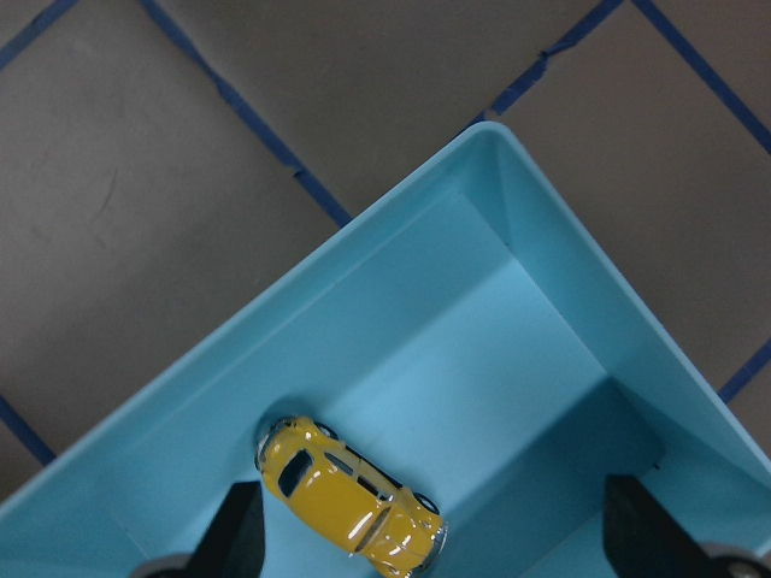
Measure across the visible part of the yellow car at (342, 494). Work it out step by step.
Physical size ≈ 12.8 cm
Endpoints: (261, 436), (434, 559)
Size in pixels = √((434 - 261)² + (559 - 436)²) = 212 px
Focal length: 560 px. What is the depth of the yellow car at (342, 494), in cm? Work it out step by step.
Distance = focal length · physical size / size in pixels = 560 · 12.8 / 212 = 33.8 cm
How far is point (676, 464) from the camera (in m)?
0.343
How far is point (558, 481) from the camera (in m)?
0.357
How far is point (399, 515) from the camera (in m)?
0.324
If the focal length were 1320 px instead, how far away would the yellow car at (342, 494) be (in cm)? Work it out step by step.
Distance = focal length · physical size / size in pixels = 1320 · 12.8 / 212 = 79.7 cm
